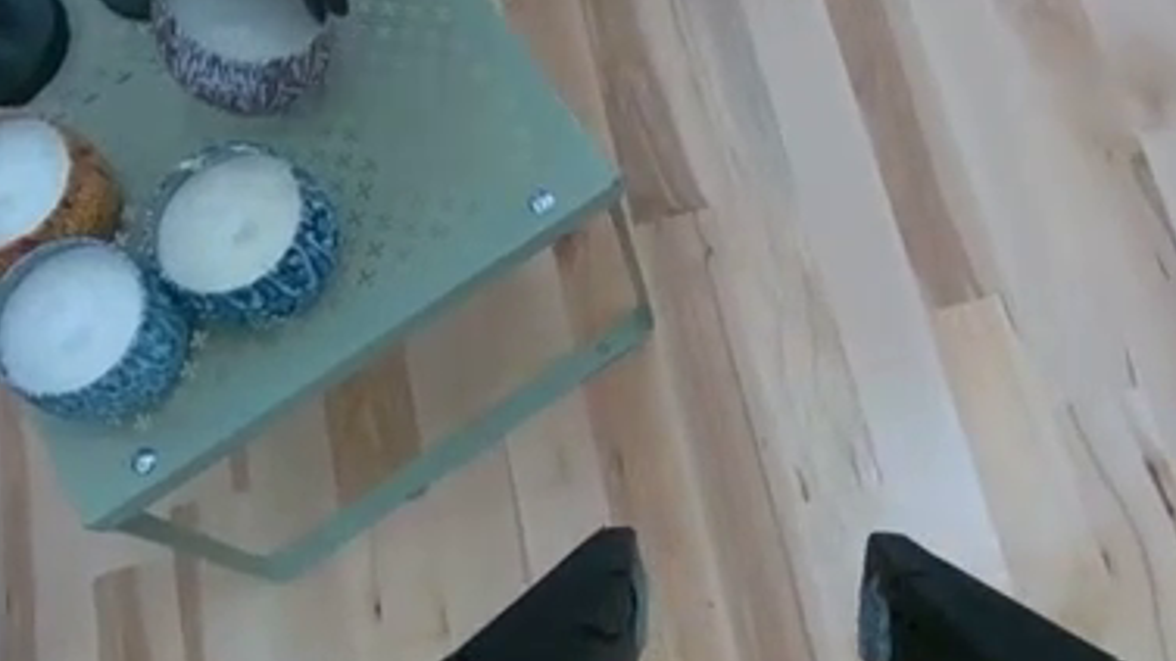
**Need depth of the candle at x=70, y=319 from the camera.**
339 millimeters

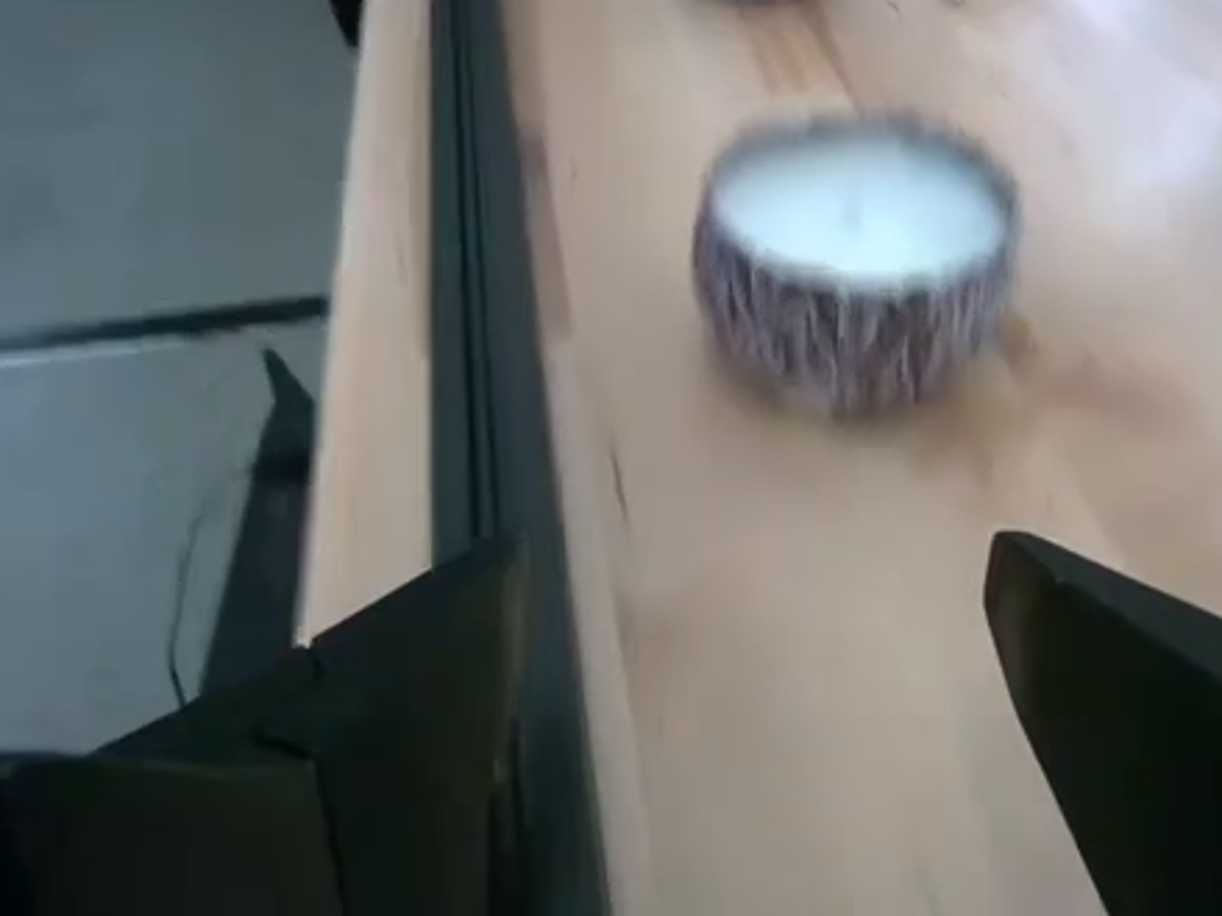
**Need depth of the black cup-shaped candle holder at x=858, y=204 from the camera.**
166 millimeters

